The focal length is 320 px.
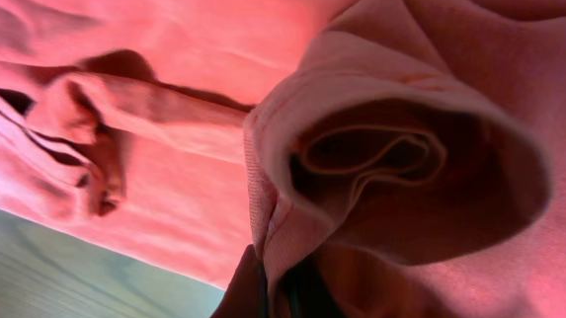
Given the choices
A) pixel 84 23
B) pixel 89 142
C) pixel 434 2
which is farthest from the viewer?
pixel 89 142

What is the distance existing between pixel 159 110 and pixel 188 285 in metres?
0.130

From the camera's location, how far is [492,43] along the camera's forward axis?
99 millimetres

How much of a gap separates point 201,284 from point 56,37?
159mm

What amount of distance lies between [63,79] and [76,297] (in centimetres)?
20.9

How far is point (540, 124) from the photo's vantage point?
0.333 ft

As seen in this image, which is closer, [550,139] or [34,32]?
[550,139]

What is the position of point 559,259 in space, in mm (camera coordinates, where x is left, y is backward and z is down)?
(-98, -116, 36)

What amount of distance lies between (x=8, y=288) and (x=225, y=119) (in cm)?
30.5

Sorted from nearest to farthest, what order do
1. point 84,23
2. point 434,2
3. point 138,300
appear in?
point 434,2, point 84,23, point 138,300

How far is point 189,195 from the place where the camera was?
16.9cm

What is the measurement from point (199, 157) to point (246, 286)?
0.096m

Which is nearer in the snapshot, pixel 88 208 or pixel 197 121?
pixel 197 121

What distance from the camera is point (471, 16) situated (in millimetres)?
98

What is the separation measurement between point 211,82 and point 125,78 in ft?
0.132

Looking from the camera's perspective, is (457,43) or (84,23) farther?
(84,23)

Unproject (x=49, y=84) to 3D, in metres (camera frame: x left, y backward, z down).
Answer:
(0.102, -0.136, -0.033)

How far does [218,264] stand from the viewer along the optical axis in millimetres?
190

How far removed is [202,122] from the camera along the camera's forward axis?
134 millimetres

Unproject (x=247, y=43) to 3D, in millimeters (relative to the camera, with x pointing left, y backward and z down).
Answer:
(13, -115, -42)

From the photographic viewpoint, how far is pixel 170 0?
11.7 cm

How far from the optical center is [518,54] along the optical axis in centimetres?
9.8

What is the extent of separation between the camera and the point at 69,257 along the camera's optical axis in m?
0.239
